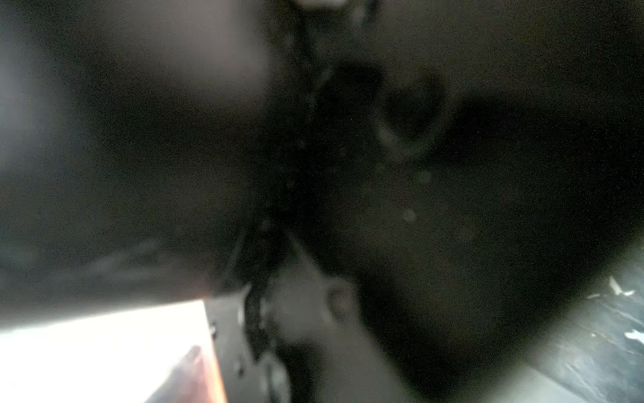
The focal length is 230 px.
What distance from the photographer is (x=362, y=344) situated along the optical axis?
29mm

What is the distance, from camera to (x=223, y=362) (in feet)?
0.120
